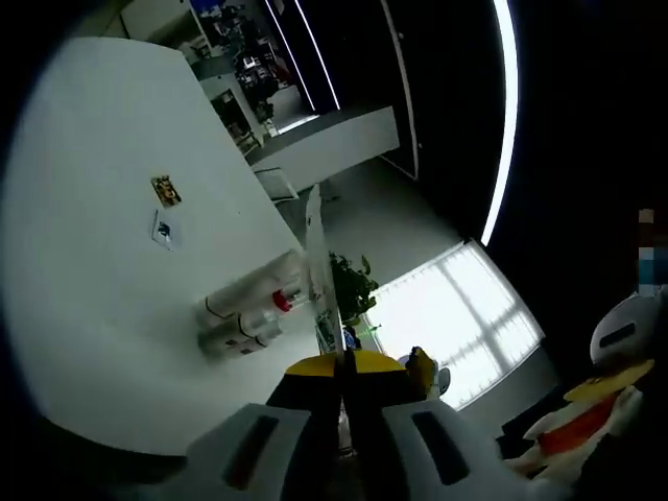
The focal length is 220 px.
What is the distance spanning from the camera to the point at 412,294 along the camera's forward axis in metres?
2.559

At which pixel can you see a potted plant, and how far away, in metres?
(353,287), 1.047 metres

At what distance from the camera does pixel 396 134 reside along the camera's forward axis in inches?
117.52

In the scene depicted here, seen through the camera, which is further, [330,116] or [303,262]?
[330,116]

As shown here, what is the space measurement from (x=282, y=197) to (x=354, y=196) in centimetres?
225.9

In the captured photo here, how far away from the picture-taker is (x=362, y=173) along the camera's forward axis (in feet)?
12.967

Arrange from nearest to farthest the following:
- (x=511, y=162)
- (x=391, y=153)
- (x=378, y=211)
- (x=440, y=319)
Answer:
(x=511, y=162) → (x=440, y=319) → (x=378, y=211) → (x=391, y=153)

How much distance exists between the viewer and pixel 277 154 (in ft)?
8.677

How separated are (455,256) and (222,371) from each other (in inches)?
117.01

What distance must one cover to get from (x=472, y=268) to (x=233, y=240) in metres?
2.819

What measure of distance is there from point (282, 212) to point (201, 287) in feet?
12.176

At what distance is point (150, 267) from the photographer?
0.698 feet

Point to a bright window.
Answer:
[459, 313]

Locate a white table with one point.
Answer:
(94, 261)

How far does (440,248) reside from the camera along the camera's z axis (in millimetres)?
2757

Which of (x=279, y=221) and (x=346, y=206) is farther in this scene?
(x=346, y=206)

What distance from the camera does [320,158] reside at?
114.84 inches

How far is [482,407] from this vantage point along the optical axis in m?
1.486

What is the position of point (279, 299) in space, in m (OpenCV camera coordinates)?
(-0.085, 0.071, 0.302)

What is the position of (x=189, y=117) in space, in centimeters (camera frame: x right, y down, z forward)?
(-47.2, -41.8, 48.3)
